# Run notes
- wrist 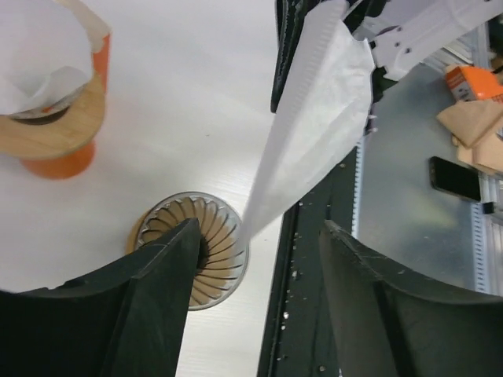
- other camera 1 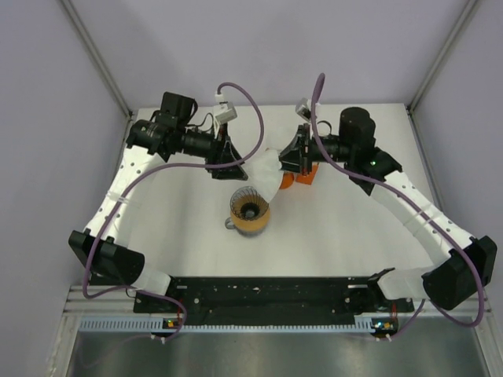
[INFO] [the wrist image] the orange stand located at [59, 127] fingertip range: 24 cm
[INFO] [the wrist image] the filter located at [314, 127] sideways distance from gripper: 2 cm to the right
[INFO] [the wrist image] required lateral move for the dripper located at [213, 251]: Left
